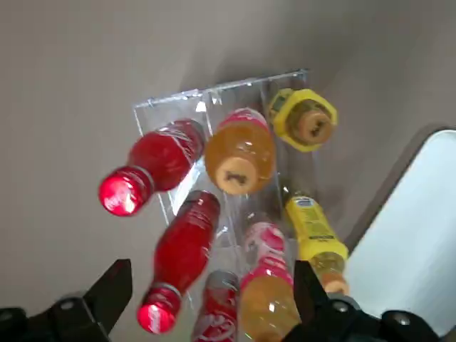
fingertips to the bottle rack at pixel column 208, row 106, forward component along the gripper's pointing direction only? Use inches.
13
In the tool frame, what's the up/down move from the current aim to the bottle rack at pixel column 208, row 106? Use inches. Use signs: + is down.
-5
